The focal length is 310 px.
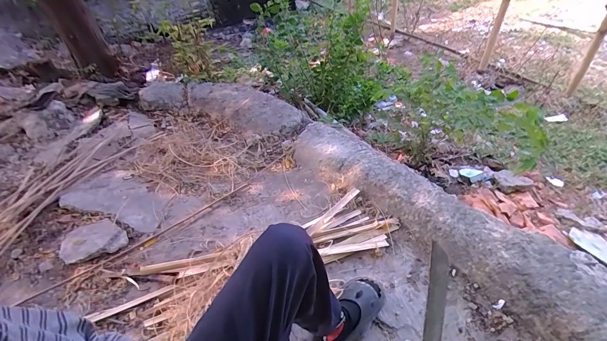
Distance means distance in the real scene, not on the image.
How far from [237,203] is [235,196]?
0.04m

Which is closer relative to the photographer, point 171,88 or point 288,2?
point 171,88

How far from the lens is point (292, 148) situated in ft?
5.35

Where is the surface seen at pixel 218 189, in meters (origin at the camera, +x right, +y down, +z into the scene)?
(-0.390, 0.086, 1.440)

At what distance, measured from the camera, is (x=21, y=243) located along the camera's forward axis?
1254mm

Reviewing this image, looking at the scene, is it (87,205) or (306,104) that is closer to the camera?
(87,205)

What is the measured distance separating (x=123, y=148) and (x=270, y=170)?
2.672 ft

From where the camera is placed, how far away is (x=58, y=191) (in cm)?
137.7

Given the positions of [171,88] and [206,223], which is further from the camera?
[171,88]

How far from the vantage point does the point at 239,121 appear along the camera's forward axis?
1839mm

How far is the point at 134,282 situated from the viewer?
3.556ft

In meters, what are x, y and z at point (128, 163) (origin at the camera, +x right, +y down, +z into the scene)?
(-0.881, -0.038, 1.578)

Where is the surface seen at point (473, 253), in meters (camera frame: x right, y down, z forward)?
(0.584, 0.285, 1.073)

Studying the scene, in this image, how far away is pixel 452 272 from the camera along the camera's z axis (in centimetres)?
107.8

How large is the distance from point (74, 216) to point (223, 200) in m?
0.61

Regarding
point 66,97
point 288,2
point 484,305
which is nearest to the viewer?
point 484,305

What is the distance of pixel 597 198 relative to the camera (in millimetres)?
1941

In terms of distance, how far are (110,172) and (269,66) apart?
118.1cm

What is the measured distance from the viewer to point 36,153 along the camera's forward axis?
1.72m

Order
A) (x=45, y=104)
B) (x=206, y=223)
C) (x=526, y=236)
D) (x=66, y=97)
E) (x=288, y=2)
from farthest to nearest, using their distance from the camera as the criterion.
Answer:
(x=288, y=2), (x=66, y=97), (x=45, y=104), (x=206, y=223), (x=526, y=236)

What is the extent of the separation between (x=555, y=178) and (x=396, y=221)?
154.5 centimetres

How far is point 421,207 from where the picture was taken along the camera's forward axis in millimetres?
1214

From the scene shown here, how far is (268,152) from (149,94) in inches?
38.61
